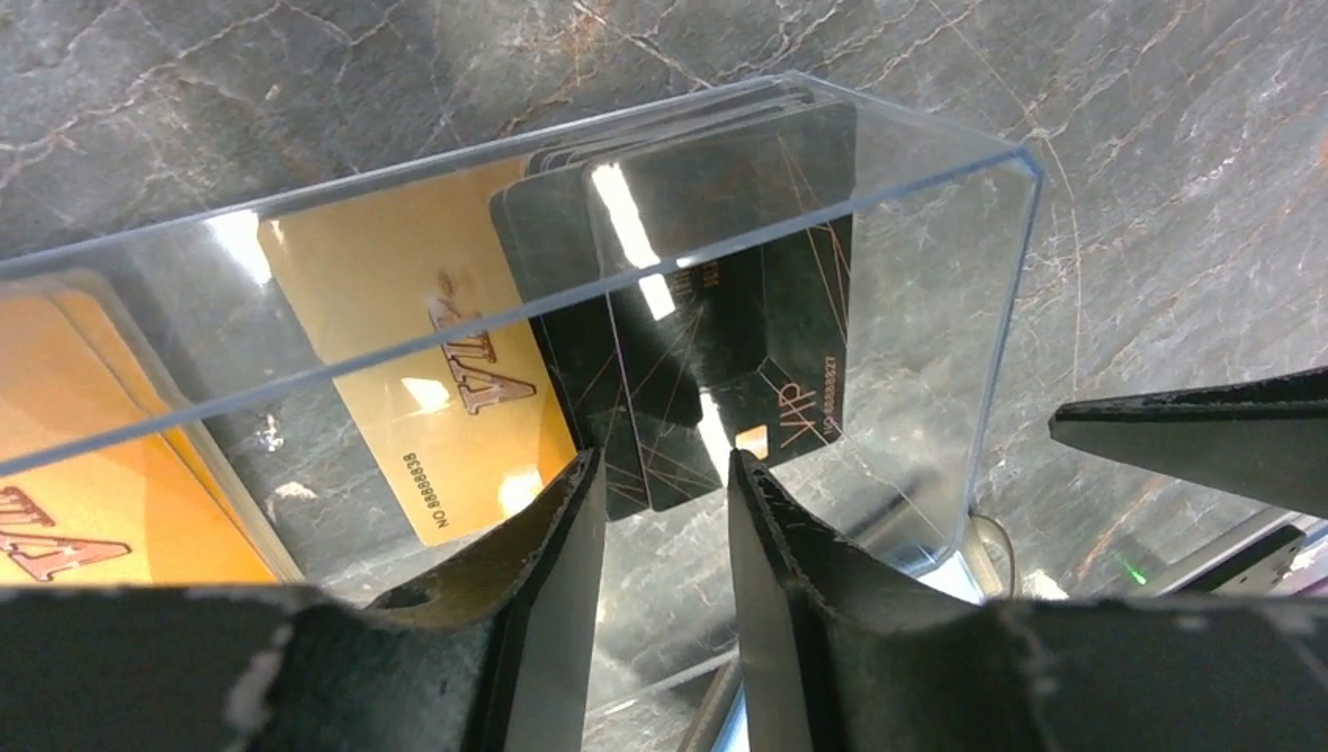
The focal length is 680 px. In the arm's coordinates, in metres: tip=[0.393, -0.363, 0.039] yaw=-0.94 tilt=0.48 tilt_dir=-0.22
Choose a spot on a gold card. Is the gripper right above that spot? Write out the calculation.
Gold card: pixel (450, 406)
Going straight down, the gripper lands at: (659, 451)
Gap right in the picture ≈ -0.041 m
Gap up in the picture ≈ 0.010 m
Picture right, in the arm's axes = (cos(yaw), sin(yaw)) = (cos(-0.94), sin(-0.94)) = (0.590, -0.808)
Picture up, in the arm's axes = (-sin(yaw), cos(yaw)) = (0.808, 0.590)
Move = gap right × picture right + gap up × picture up = -0.041 × (0.590, -0.808) + 0.010 × (0.808, 0.590) = (-0.016, 0.039) m
Target = tip + move = (0.393, -0.363) + (-0.016, 0.039) = (0.377, -0.324) m
Length of the move = √((-0.016)² + 0.039²) = 0.042 m
Lined up (within 0.02 m)? 0.042 ≥ 0.02, so no
